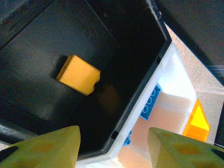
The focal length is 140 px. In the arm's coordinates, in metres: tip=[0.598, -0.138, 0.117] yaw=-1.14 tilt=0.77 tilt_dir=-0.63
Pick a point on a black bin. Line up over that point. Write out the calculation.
Black bin: pixel (35, 45)
Going straight down, the gripper lands at: (64, 104)
Gap right in the picture ≈ -0.027 m
Gap up in the picture ≈ 0.068 m
Picture right, in the arm's axes = (cos(yaw), sin(yaw)) = (cos(-1.14), sin(-1.14)) = (0.418, -0.909)
Picture up, in the arm's axes = (-sin(yaw), cos(yaw)) = (0.909, 0.418)
Move = gap right × picture right + gap up × picture up = -0.027 × (0.418, -0.909) + 0.068 × (0.909, 0.418) = (0.051, 0.053) m
Target = tip + move = (0.598, -0.138) + (0.051, 0.053) = (0.649, -0.085) m
Length of the move = √(0.051² + 0.053²) = 0.074 m
Already lined up (within 0.02 m)? 0.074 ≥ 0.02, so no
